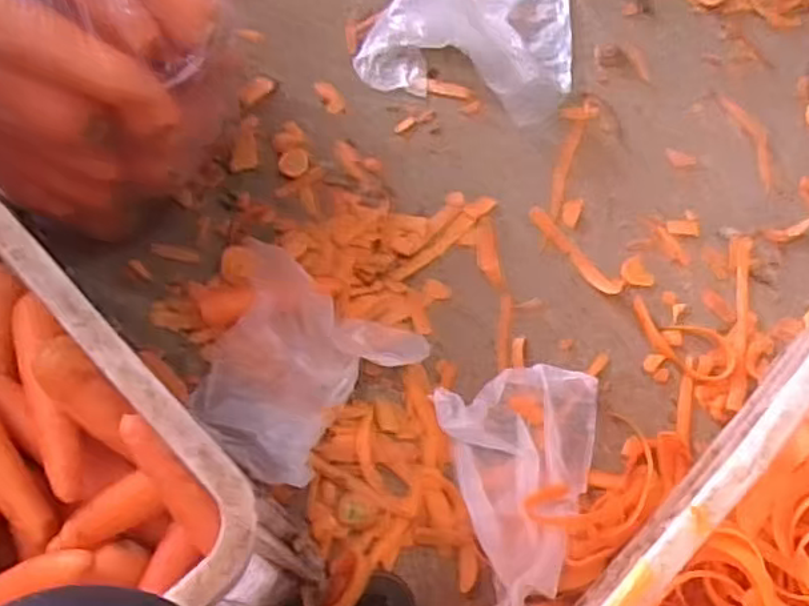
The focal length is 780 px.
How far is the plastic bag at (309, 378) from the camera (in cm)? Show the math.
Edges: (247, 246), (425, 359)
Real size ≈ 18.5 cm
Size in the image = √((425 - 247)² + (359 - 246)²) = 211 px
Depth = focal length · real size / size in the image = 780 · 18.5 / 211 = 68.4 cm
